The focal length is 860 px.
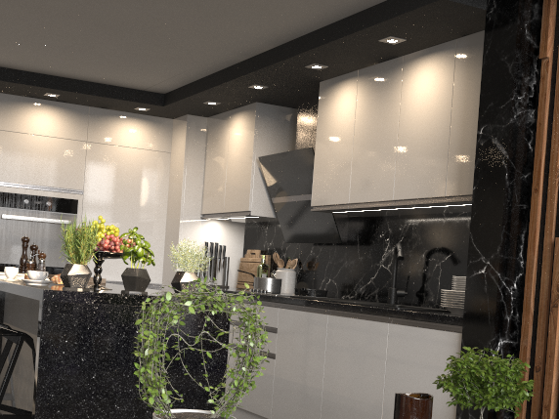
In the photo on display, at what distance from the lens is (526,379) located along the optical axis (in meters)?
3.73

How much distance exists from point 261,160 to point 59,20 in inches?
75.5

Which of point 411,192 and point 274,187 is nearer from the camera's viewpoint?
point 411,192

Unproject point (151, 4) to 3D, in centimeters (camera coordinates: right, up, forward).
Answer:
(-67, 106, 453)

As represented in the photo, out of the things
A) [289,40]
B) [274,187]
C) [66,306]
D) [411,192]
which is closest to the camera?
[66,306]

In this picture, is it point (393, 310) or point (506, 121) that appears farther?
point (393, 310)

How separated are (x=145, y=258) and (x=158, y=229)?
3301 millimetres

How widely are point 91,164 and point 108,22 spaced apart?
2208 millimetres

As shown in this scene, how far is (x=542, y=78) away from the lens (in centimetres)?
385

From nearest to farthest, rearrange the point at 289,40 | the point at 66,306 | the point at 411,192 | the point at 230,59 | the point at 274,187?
the point at 66,306
the point at 411,192
the point at 289,40
the point at 230,59
the point at 274,187

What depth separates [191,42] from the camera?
5.23 meters

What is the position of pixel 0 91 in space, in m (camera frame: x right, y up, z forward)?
(-2.14, 0.91, 6.54)

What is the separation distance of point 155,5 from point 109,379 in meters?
2.00

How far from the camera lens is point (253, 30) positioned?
492 cm

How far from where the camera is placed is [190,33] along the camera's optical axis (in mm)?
5045

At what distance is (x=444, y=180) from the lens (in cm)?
447

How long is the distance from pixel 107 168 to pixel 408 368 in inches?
142

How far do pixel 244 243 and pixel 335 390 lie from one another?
2639 mm

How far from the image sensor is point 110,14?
15.6ft

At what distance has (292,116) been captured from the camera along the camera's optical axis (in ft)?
21.4

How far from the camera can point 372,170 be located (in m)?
5.02

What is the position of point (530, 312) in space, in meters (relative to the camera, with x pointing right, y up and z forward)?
(1.08, -0.45, 3.75)

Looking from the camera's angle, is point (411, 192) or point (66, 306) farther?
point (411, 192)
